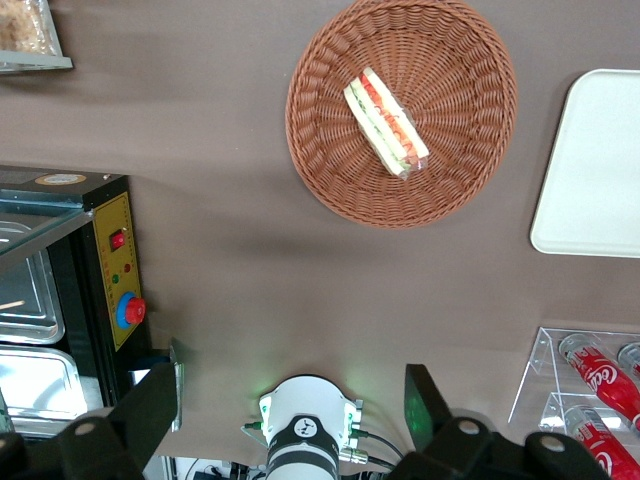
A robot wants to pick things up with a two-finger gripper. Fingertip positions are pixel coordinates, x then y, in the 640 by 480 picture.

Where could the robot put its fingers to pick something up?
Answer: [[373, 159], [419, 125]]

